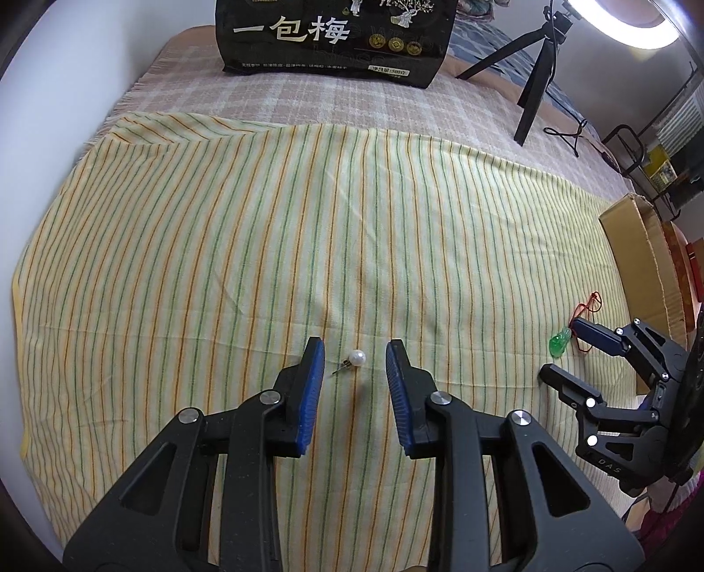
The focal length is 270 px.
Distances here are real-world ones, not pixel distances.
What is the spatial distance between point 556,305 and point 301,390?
20.5 cm

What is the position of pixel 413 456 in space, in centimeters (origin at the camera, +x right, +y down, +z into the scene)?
(1.8, 5.2, 6.5)

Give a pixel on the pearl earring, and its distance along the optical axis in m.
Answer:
(355, 357), 0.131 m

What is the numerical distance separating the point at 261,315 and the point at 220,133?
0.14 m

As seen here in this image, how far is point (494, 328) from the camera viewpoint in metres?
0.16

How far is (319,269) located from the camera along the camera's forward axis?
14.5cm

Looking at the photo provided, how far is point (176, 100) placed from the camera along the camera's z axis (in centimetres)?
17.7

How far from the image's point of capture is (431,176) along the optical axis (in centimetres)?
18.8

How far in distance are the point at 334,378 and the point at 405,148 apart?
17.3cm

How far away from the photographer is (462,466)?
0.160 ft

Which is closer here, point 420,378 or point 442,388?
point 420,378

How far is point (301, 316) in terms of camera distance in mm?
135

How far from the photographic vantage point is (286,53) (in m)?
0.19

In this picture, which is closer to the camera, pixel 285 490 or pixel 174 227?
pixel 285 490

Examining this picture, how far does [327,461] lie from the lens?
113 millimetres

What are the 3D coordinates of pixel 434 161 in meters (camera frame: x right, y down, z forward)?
(0.065, -0.092, 0.195)

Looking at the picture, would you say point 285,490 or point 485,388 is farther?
point 485,388

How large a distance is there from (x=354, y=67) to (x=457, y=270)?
0.23m
